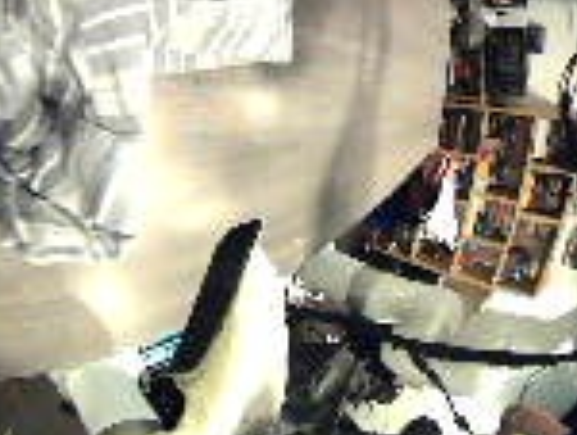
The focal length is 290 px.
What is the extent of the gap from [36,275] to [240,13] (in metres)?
0.276

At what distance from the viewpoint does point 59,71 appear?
110mm

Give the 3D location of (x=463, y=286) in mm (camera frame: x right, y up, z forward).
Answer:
(1553, -749, 2561)

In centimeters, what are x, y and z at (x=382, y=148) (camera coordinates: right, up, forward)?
(19.5, 13.1, 57.9)

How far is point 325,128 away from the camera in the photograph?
0.406 metres

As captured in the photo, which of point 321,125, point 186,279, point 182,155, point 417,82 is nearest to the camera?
point 182,155

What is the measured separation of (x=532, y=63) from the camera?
5.383 feet

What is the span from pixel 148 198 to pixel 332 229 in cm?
34.3

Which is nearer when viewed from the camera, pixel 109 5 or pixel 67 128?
pixel 109 5

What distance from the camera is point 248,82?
10.93 inches

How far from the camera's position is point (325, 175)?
17.65 inches

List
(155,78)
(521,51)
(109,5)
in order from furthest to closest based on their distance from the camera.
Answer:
(521,51) > (155,78) > (109,5)

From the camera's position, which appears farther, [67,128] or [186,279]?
[186,279]

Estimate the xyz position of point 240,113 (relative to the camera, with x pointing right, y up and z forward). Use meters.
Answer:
(-0.050, 0.105, 0.287)

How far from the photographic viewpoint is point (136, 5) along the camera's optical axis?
0.097m

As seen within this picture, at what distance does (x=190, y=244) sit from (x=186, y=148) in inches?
4.18

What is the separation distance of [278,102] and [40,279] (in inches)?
11.92

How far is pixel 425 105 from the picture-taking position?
0.722m

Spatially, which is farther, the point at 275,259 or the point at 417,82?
the point at 417,82

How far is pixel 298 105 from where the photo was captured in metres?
0.347

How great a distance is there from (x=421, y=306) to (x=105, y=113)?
53.5 cm

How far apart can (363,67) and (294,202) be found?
0.814 feet

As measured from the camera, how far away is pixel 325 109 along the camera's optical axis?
39.0 centimetres
